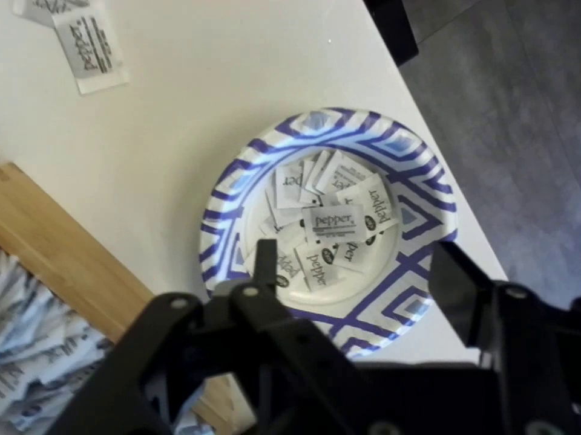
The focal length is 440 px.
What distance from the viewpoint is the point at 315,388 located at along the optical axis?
0.260ft

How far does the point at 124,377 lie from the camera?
0.287ft

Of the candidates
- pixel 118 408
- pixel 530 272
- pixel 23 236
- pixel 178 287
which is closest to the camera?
pixel 118 408

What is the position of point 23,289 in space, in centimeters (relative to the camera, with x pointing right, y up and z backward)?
(-11.2, -3.0, -18.2)

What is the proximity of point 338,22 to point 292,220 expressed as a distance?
0.378ft

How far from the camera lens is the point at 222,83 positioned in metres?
0.243

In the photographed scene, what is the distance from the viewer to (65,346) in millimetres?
198

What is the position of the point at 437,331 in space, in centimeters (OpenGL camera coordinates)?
(10.5, -8.2, -32.2)

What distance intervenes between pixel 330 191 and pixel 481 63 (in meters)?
1.053

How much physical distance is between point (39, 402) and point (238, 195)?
0.133 meters

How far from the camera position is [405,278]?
27.8cm

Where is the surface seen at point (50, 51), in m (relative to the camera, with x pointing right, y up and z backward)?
(-0.121, 0.084, -0.220)

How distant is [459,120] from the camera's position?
1168 millimetres

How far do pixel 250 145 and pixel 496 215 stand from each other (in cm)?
120.2

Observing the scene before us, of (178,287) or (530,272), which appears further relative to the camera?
(530,272)

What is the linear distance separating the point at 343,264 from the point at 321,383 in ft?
0.679

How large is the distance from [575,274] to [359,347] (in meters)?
1.380

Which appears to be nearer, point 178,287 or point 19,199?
point 19,199

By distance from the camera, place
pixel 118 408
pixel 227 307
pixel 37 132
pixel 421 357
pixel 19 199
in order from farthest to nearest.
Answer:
pixel 421 357
pixel 37 132
pixel 19 199
pixel 227 307
pixel 118 408

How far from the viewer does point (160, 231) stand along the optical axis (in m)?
0.258

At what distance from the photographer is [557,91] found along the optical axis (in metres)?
1.199

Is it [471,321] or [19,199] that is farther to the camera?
[19,199]

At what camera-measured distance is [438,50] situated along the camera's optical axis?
1.110 metres
